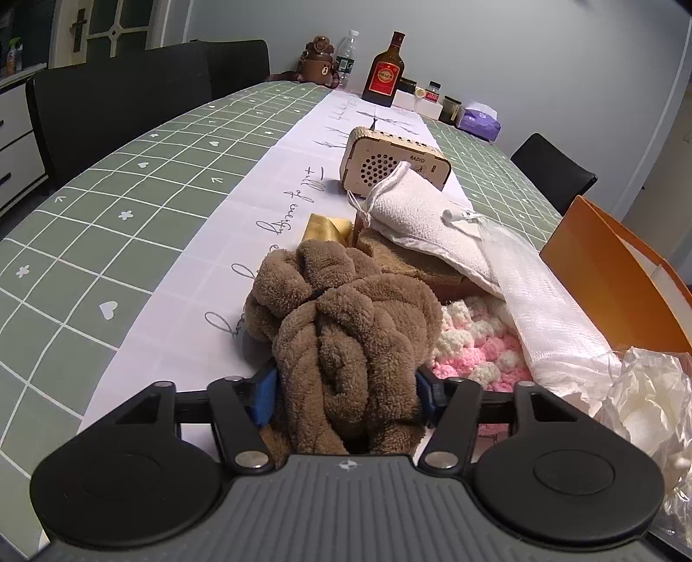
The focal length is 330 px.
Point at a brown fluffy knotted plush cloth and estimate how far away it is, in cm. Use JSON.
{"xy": [349, 330], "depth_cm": 12.7}
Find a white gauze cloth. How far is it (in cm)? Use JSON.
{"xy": [405, 207], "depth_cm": 22.2}
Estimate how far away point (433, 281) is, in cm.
20.6
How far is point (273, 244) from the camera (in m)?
0.249
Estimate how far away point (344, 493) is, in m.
0.052
